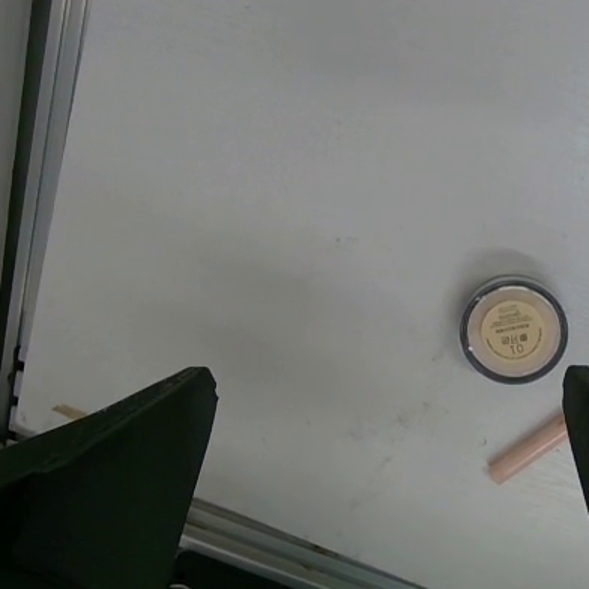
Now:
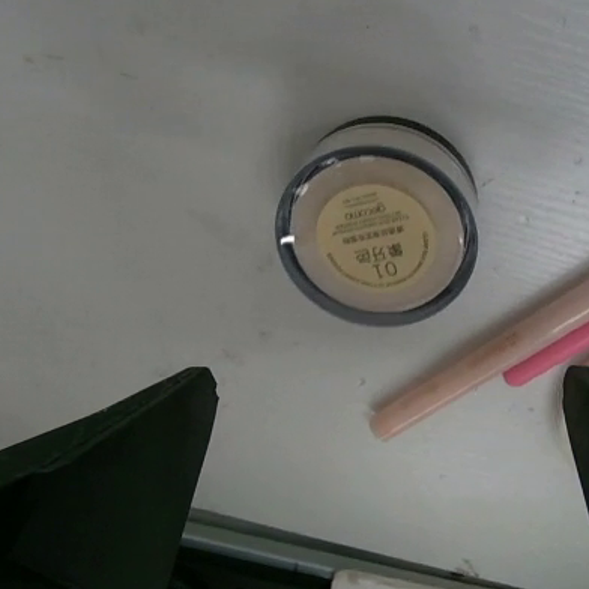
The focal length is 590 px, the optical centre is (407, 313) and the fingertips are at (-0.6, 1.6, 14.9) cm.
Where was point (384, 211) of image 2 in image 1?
[519, 315]
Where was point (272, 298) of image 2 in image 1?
[437, 378]
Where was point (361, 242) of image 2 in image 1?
[505, 332]
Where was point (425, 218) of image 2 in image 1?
[541, 320]
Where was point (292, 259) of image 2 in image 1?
[466, 340]
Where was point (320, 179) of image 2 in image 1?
[488, 297]
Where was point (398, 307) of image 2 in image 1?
[520, 373]
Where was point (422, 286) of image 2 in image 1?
[535, 360]
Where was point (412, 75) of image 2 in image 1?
[533, 256]
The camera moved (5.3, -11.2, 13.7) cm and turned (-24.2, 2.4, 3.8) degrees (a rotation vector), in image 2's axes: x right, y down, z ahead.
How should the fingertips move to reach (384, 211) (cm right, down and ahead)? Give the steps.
In image 1: (519, 315)
Lens distortion: small
Corrected for the turn = (519, 315) rotated by (24.2, -2.4, -3.8) degrees = (494, 44)
Parallax in y = 44 - 211 = -167 px
Pixels from centre = 44 - 313 = -269 px
Depth = (focal length * move down - pixels from centre * move ahead) / parallax = (590 * (-11.2) - (-269) * 13.7) / (-167) = (-6608 - (-3685.3)) / (-167) = -2922.7 / (-167) = 17.5 cm
Right of the camera = (x - centre x) * depth / focal length = (384 - 407) * 17.5 / 590 = -0.7 cm
Down from the camera = (y - centre y) * depth / focal length = (211 - 313) * 17.5 / 590 = -3.0 cm
Offset = (right, down, depth) - fingertips = (-0.7, -3.0, 17.5) - (-0.6, 1.6, 14.9) = (-0.1, -4.6, 2.6) cm
Would the fingertips close on that exact spot? no
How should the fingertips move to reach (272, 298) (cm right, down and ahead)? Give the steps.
In image 1: (437, 378)
Lens distortion: small
Corrected for the turn = (437, 378) rotated by (24.2, -2.4, -3.8) degrees = (408, 121)
Parallax in y = 121 - 298 = -177 px
Pixels from centre = 121 - 313 = -192 px
Depth = (focal length * move down - pixels from centre * move ahead) / parallax = (590 * (-11.2) - (-192) * 13.7) / (-177) = (-6608 - (-2630.4)) / (-177) = -3977.6 / (-177) = 22.5 cm
Right of the camera = (x - centre x) * depth / focal length = (272 - 407) * 22.5 / 590 = -5.1 cm
Down from the camera = (y - centre y) * depth / focal length = (298 - 313) * 22.5 / 590 = -0.6 cm
Offset = (right, down, depth) - fingertips = (-5.1, -0.6, 22.5) - (-0.6, 1.6, 14.9) = (-4.5, -2.2, 7.6) cm
Would the fingertips close on that exact spot? no
